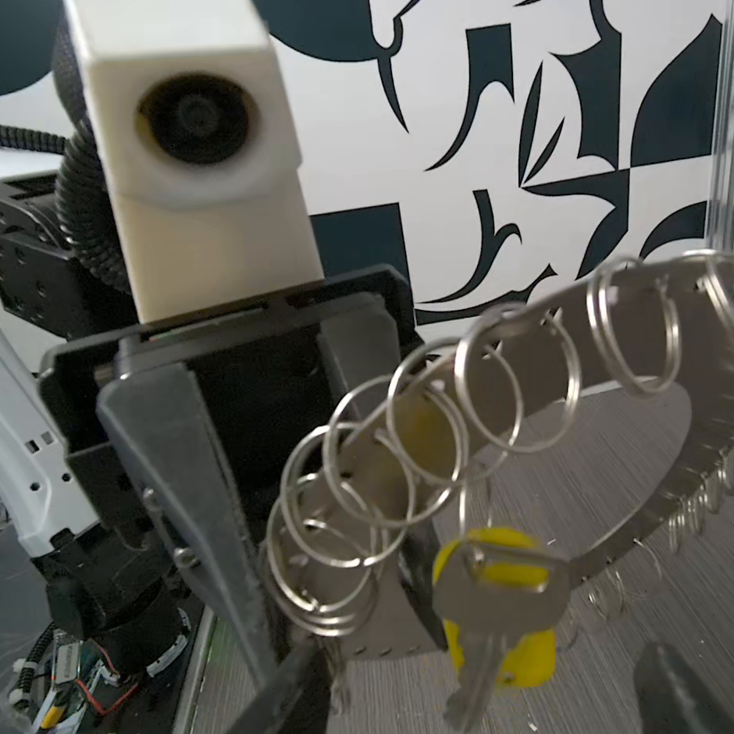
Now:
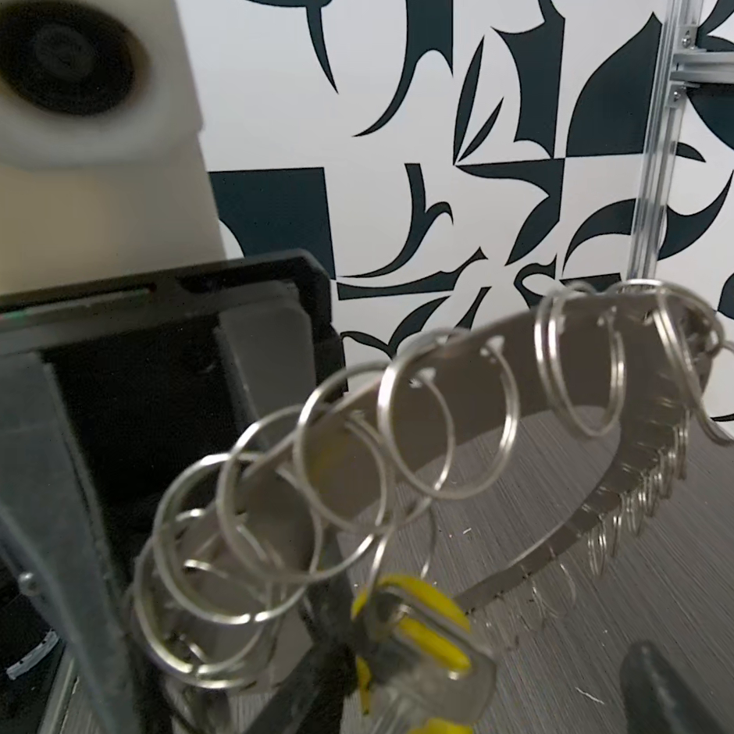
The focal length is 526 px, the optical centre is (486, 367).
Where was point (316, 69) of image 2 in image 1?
[389, 114]
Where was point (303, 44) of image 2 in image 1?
[376, 93]
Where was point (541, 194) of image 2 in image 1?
[608, 206]
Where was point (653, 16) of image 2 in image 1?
[713, 18]
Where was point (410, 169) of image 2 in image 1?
[478, 195]
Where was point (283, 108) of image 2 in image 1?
[361, 152]
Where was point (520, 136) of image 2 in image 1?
[583, 152]
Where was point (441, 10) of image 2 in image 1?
[500, 43]
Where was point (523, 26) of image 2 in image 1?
[580, 47]
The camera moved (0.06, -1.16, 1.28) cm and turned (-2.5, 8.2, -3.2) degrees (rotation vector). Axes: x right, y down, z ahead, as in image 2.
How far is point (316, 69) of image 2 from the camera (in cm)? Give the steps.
In image 1: (389, 114)
Lens distortion: small, but non-square pixels can throw off triangulation
Depth by eye ≈ 59.1 cm
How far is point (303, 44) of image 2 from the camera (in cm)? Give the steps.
In image 1: (376, 93)
Lens distortion: small, but non-square pixels can throw off triangulation
Depth by eye ≈ 57.7 cm
